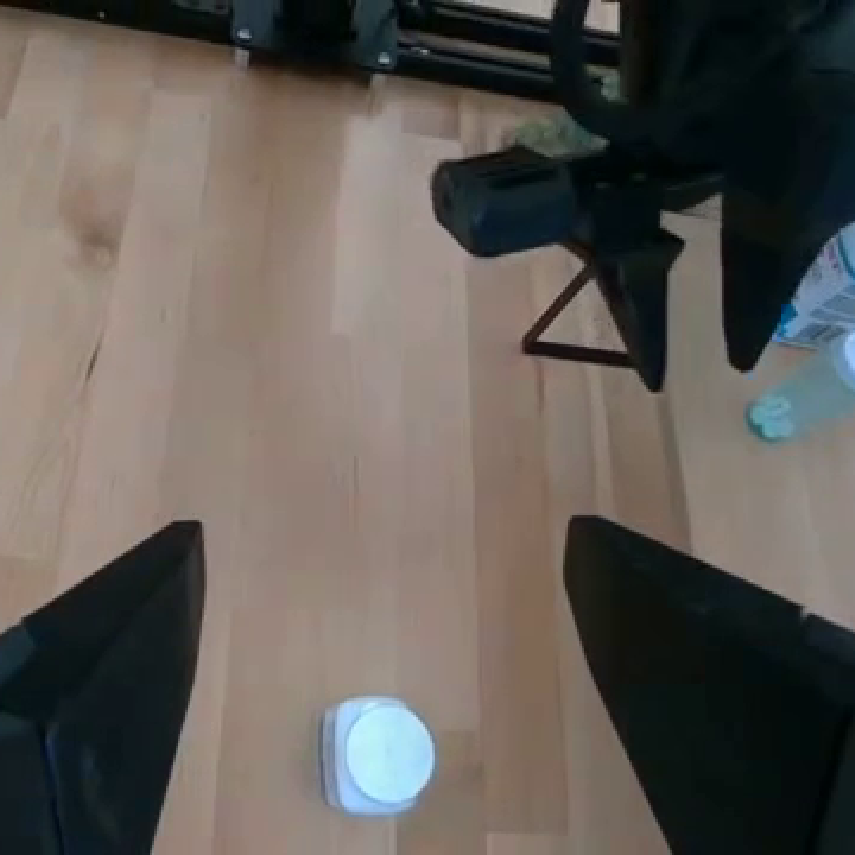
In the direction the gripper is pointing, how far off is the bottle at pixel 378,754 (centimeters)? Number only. 15.7
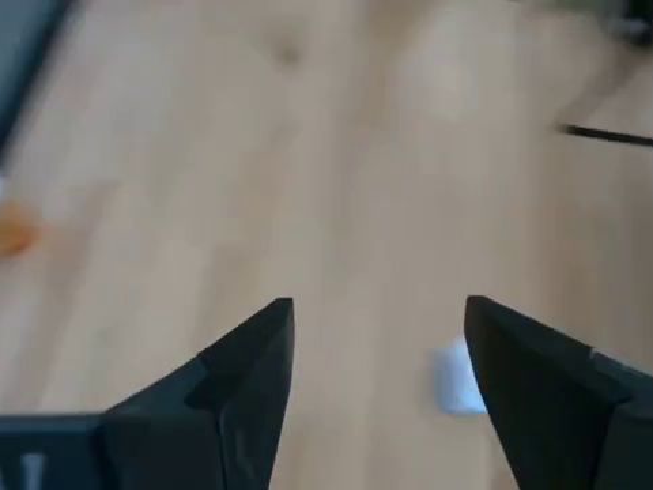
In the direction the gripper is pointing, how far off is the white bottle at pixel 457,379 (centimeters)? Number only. 14.1
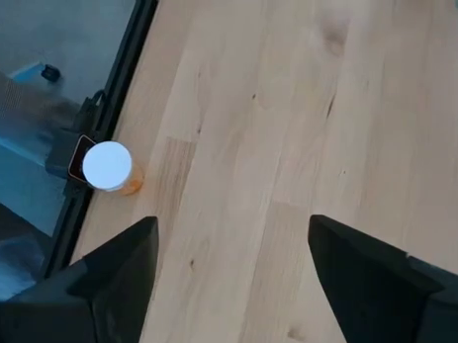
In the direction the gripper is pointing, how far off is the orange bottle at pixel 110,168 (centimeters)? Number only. 18.1
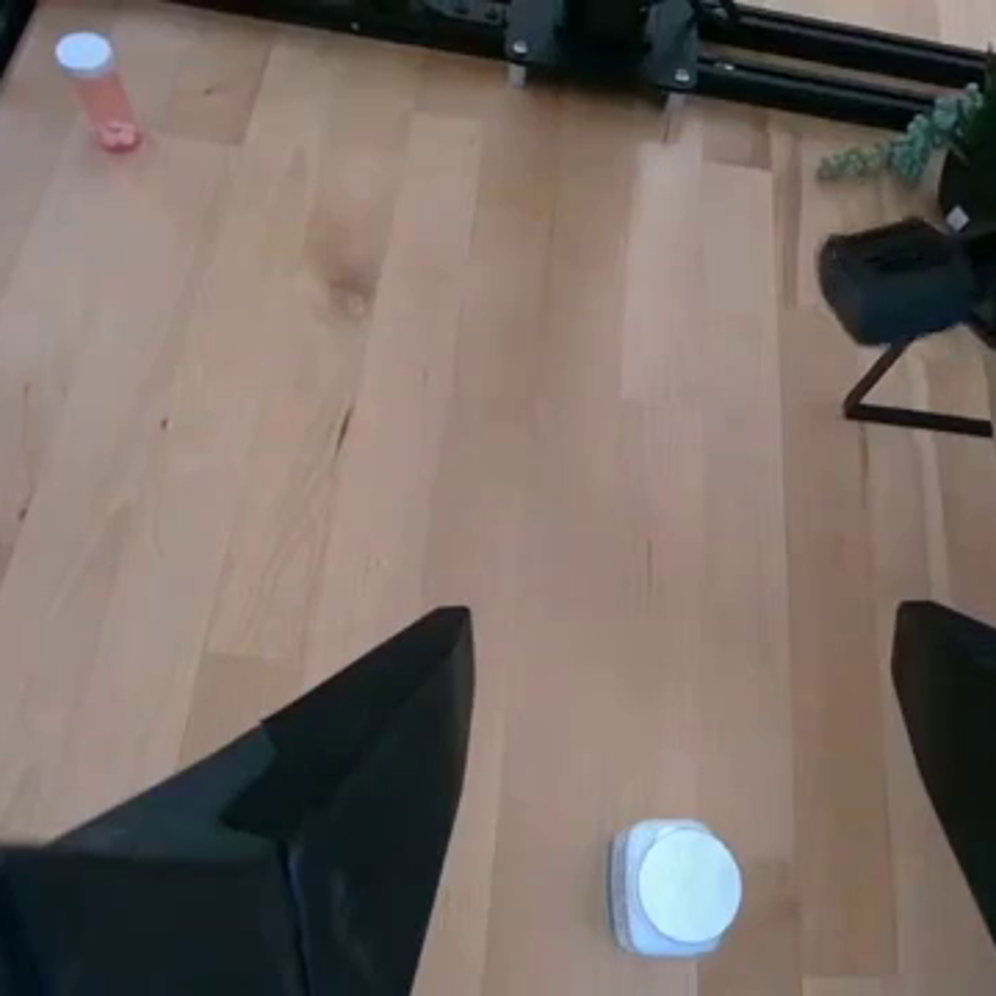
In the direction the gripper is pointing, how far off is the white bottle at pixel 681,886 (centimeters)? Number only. 15.6
